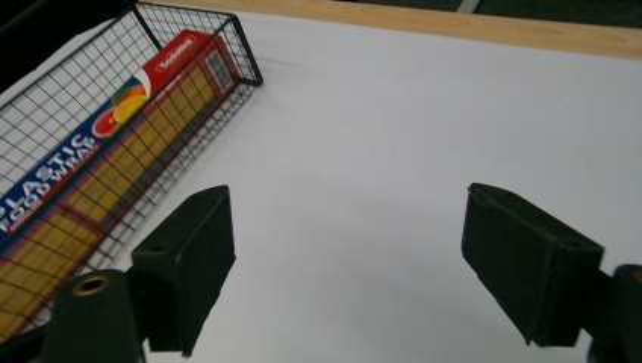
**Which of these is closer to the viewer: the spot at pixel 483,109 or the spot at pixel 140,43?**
Going with the spot at pixel 483,109.

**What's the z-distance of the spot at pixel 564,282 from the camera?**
Looks like 6.4 cm.

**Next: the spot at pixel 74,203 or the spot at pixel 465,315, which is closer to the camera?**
Should be the spot at pixel 465,315.

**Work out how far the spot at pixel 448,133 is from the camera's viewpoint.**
27.7 cm, roughly.

